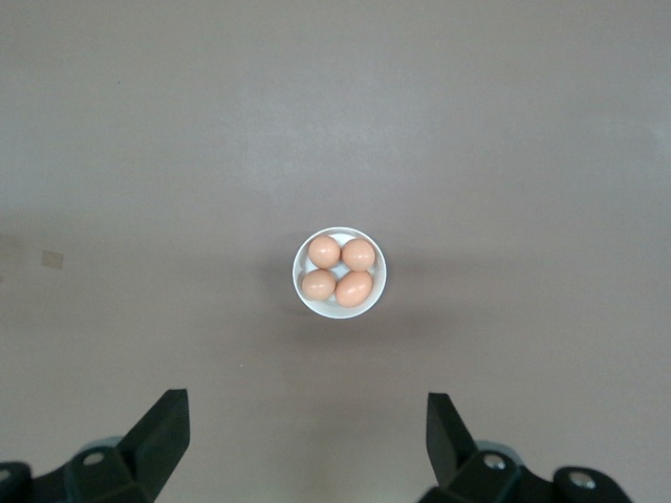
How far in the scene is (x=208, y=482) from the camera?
2.011 feet

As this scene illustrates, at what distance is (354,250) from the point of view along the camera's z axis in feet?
1.66

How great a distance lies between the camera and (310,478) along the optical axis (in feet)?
2.00

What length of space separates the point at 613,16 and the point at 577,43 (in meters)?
0.05

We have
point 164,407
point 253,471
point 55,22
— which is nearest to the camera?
point 164,407

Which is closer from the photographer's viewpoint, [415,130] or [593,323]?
[415,130]

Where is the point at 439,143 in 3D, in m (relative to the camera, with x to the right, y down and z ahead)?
(0.135, -0.146, 0.537)

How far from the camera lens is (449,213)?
55.0 cm

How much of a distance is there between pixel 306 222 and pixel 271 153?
10.3cm

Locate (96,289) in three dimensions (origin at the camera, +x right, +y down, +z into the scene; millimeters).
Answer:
(-341, 52, 570)

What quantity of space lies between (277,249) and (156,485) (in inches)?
17.46

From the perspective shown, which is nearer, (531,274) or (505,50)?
(505,50)

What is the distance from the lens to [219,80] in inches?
20.75

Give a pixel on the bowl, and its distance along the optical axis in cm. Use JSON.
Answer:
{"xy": [338, 272], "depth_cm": 53.3}

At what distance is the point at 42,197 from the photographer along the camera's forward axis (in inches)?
21.71

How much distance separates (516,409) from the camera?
592 mm

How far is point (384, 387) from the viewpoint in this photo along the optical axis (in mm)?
588

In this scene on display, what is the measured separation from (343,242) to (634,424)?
1.682 ft
